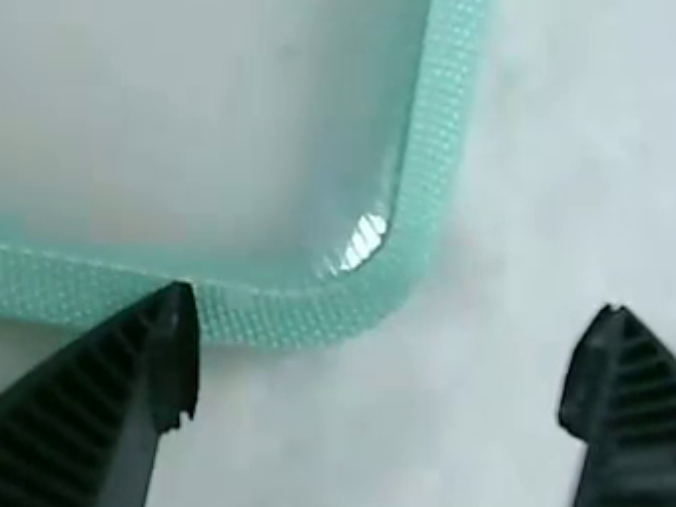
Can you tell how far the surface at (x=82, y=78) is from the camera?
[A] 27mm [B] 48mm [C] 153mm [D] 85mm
[C]

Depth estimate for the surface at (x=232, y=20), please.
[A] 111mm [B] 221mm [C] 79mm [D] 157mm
[D]

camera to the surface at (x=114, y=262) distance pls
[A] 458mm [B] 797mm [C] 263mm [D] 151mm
[D]

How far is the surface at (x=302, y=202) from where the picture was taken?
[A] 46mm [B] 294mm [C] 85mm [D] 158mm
[D]

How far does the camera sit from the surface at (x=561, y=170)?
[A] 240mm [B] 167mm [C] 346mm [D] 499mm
[B]

